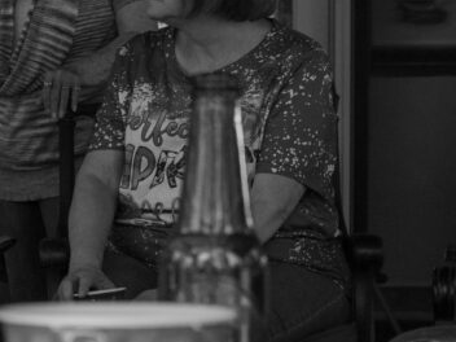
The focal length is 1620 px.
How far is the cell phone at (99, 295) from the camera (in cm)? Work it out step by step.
Opposite edges: (72, 297), (125, 292)
True span parallel to the image plane ≈ 8.4 cm
Apparent span = √((125 - 72)² + (297 - 292)²) = 53 px
Depth = focal length × true span / apparent span = 1620 × 8.4 / 53 = 256.8 cm
